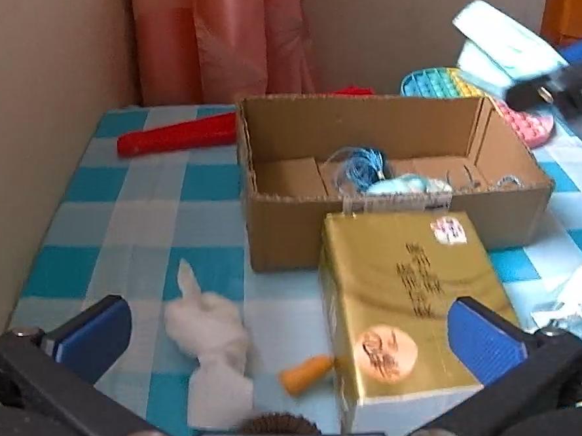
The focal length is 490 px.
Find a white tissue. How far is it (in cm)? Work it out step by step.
Position in the image: (202, 323)
Edge pixels: (182, 350), (248, 334)
Apparent span = √((248 − 182)² + (350 − 334)²) = 68 px
True span ≈ 3.8 cm
Distance from the camera = focal length × true span / apparent span = 490 × 3.8 / 68 = 27.4 cm
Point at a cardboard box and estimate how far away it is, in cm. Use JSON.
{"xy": [289, 137], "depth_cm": 42.4}
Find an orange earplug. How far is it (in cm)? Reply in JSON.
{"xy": [296, 379], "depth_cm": 25.1}
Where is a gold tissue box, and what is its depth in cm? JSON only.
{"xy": [395, 272], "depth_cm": 25.4}
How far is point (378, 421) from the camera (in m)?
0.20
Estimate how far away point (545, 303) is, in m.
0.31
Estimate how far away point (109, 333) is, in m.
0.12
